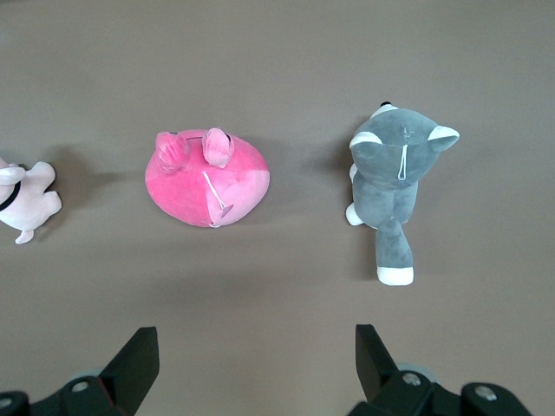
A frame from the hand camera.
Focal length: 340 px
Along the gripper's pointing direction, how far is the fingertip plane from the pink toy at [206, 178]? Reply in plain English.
Roughly 302 mm.

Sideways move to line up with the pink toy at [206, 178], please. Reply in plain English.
Roughly 85 mm to the left for the pink toy at [206, 178].

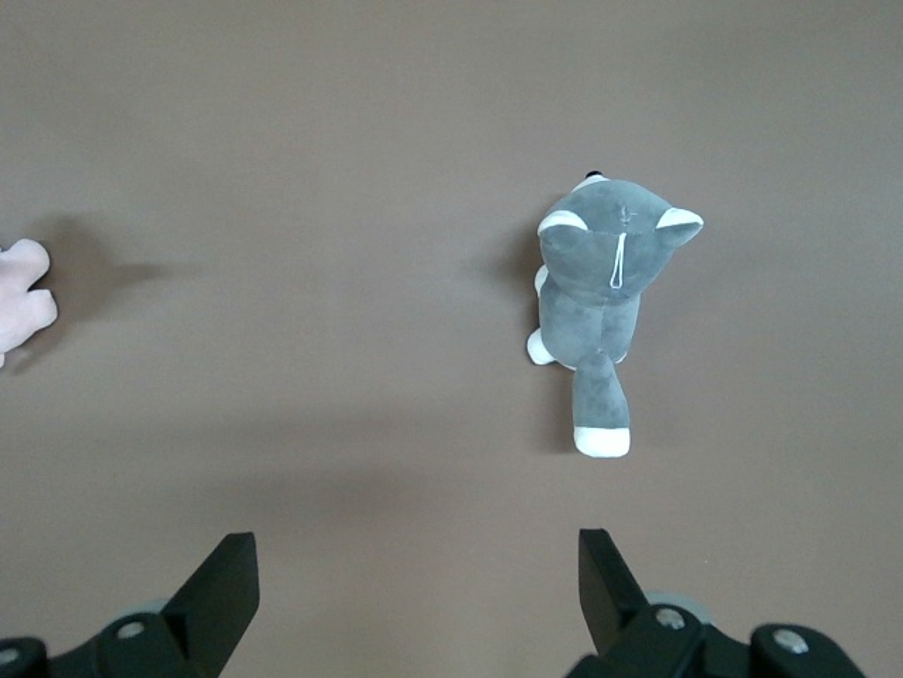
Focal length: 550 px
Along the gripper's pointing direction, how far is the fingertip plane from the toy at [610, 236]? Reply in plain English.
Roughly 307 mm.

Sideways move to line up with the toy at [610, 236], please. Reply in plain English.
Roughly 144 mm to the right for the toy at [610, 236].

